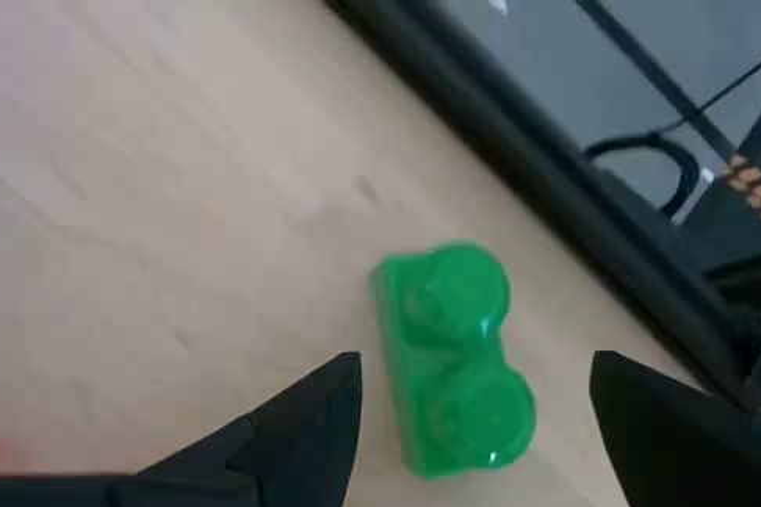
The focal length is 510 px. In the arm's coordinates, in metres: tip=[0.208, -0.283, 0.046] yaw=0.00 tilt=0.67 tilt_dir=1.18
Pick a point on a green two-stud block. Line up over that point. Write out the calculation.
Green two-stud block: at (454, 363)
Going straight down, the gripper lands at: (467, 373)
Error right in the picture: about 0.000 m
Error up in the picture: about 0.003 m
Picture right, in the arm's axes = (cos(yaw), sin(yaw)) = (cos(0.00), sin(0.00)) = (1.000, 0.000)
Picture up, in the arm's axes = (-sin(yaw), cos(yaw)) = (0.000, 1.000)
Move = error right * picture right + error up * picture up = 0.000 * (1.000, 0.000) + 0.003 * (0.000, 1.000) = (0.000, 0.003) m
Target = tip + move = (0.208, -0.283) + (0.000, 0.003) = (0.208, -0.280) m
Length of the move = sqrt(0.000^2 + 0.003^2) = 0.003 m
Lined up before moving (within 0.02 m)? 0.003 < 0.02, so yes
